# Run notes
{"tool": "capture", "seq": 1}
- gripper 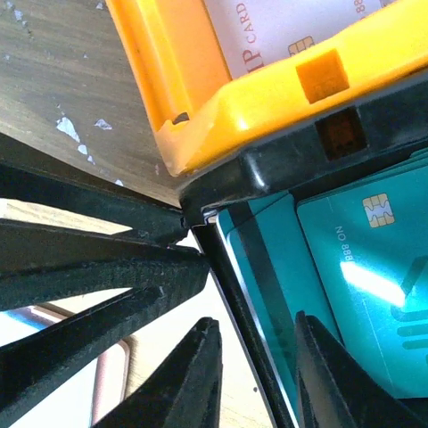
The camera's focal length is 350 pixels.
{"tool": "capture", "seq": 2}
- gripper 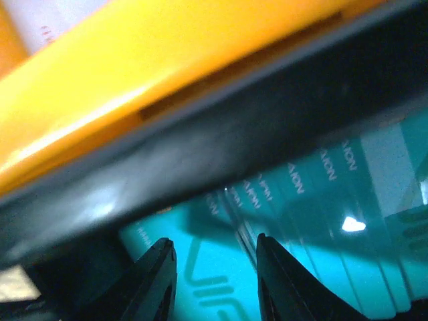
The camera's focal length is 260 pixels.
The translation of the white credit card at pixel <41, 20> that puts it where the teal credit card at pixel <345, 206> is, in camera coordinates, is 11 cm to the right, 7 cm down and 1 cm back.
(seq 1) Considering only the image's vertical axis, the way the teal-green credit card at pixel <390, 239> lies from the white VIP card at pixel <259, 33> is down.
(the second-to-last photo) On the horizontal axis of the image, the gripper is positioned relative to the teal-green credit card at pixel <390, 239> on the left.
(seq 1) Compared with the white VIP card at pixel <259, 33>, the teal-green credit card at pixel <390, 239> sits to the right in the photo.
